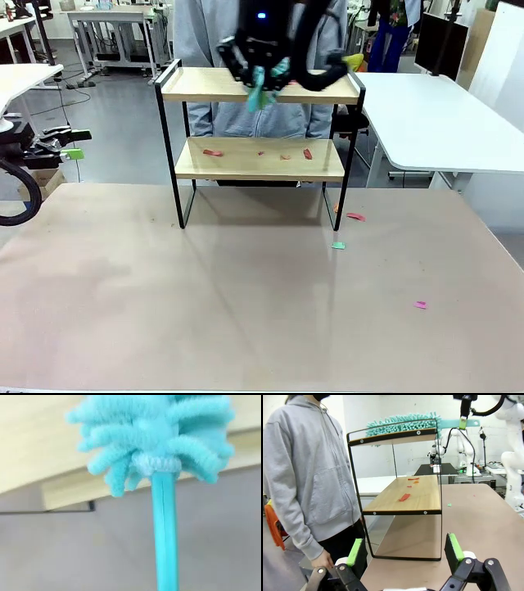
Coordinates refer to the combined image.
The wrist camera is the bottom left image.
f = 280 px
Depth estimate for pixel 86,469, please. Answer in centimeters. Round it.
Around 19 centimeters.

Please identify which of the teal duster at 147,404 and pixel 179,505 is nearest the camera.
The teal duster at 147,404.

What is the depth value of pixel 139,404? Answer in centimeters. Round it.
Around 12 centimeters.

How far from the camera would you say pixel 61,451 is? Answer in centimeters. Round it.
Around 19 centimeters.

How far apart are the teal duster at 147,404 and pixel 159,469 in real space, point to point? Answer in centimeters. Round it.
Around 3 centimeters.

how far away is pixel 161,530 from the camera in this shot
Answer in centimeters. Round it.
Around 12 centimeters.

